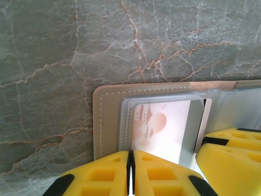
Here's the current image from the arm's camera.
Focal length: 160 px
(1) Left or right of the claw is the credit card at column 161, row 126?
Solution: right
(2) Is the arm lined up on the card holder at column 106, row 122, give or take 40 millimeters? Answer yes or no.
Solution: Yes.
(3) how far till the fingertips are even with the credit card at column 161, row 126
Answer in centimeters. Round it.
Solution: 1
